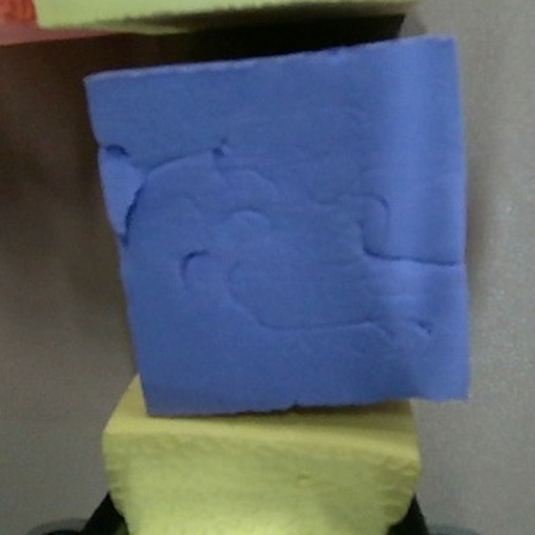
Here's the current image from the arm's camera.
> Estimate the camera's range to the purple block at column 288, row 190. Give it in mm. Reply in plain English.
The distance from the camera to the purple block at column 288, row 190 is 107mm.
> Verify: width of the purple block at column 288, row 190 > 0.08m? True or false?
False.
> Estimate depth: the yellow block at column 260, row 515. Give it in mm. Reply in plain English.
Looking through the camera, the yellow block at column 260, row 515 is about 122mm away.
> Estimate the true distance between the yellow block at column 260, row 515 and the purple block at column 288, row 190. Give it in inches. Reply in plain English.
Straight-line distance, the yellow block at column 260, row 515 to the purple block at column 288, row 190: 2.4in.
